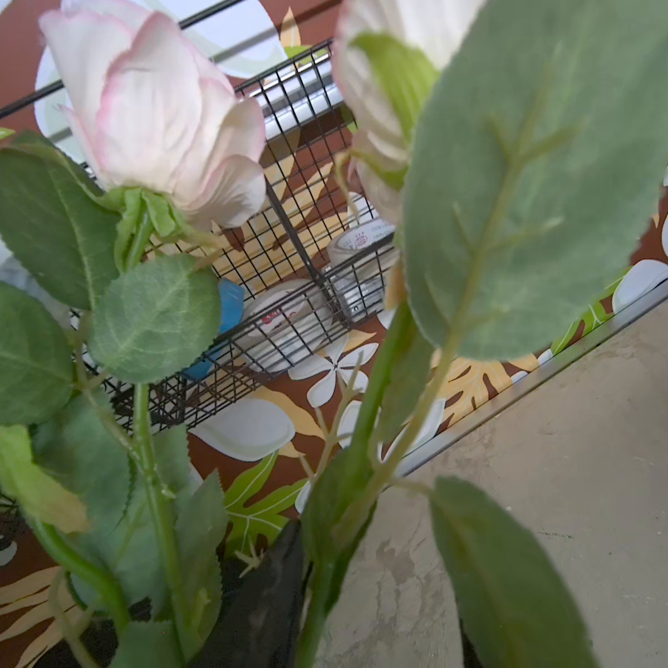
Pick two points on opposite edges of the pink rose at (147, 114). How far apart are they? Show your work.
True span ≈ 5.2 cm
Opposite edges: (93, 169), (205, 57)
Span in pixels = √((205 - 93)² + (169 - 57)²) = 158 px
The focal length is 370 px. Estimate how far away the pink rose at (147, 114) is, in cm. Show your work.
Distance from the camera = focal length · true span / span in pixels = 370 · 5.2 / 158 = 12.2 cm
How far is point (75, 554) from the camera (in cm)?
11.3
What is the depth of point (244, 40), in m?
0.257
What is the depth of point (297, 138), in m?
0.293
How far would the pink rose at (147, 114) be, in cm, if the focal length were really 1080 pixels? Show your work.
Distance from the camera = focal length · true span / span in pixels = 1080 · 5.2 / 158 = 35.5 cm
